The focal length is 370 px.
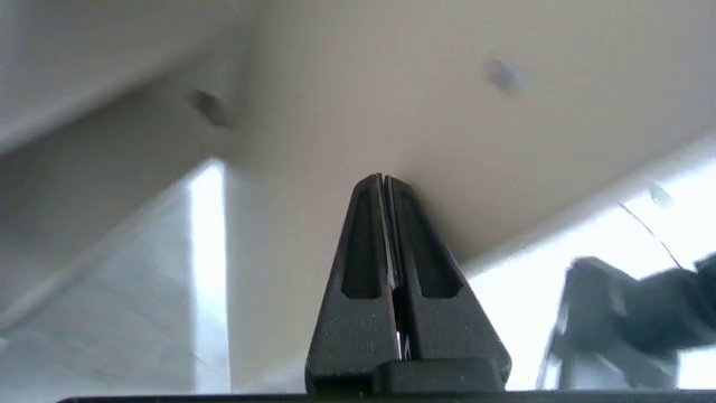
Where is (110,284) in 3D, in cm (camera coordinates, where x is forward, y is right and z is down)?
(59.6, -40.8, 13.1)

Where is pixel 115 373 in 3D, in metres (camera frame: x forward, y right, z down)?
(0.549, -0.368, 0.256)

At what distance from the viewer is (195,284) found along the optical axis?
65.8cm

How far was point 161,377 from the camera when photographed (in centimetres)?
57.2

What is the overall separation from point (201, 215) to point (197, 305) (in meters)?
0.175

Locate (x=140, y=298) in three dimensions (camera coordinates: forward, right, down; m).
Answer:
(0.608, -0.365, 0.156)

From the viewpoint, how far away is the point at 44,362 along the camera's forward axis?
518 mm

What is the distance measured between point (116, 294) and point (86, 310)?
0.045m

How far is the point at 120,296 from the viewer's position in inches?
23.46

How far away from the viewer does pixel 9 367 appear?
19.71 inches

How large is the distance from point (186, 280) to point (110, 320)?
12.7 centimetres

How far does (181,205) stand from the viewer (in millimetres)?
708

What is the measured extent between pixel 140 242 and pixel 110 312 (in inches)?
5.02

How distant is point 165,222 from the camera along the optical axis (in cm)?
68.1

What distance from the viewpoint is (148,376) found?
22.23 inches

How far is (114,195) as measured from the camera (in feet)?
1.773

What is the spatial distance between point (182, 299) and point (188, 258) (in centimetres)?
7.7
